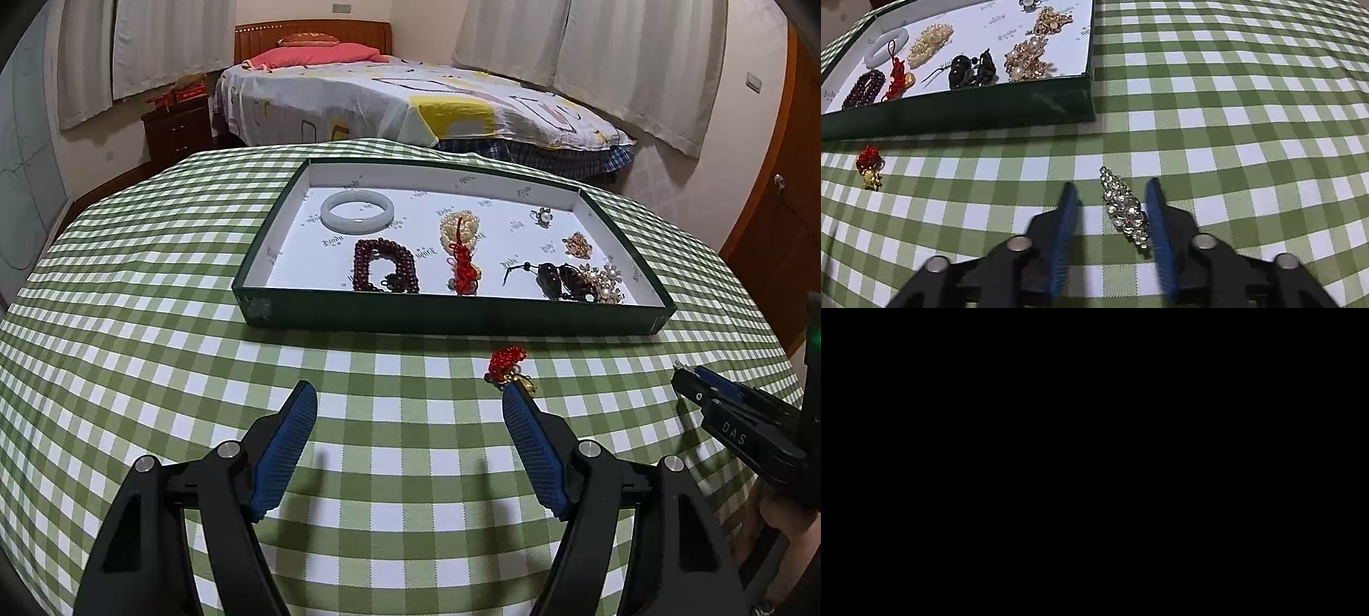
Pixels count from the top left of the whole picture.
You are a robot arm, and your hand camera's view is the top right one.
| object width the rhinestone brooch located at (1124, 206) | 15 mm |
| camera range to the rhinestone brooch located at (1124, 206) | 121 mm |
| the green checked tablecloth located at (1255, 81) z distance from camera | 174 mm |
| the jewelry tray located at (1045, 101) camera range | 144 mm |
